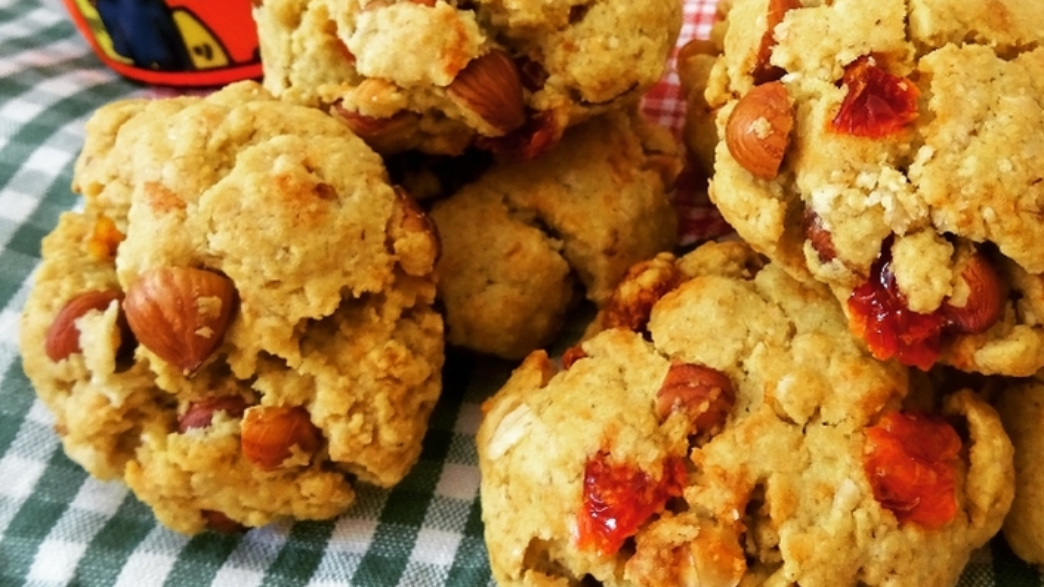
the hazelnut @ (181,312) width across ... 14 mm
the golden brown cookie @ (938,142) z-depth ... 184 mm
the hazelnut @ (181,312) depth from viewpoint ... 191 mm
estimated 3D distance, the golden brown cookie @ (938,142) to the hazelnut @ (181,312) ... 97 mm
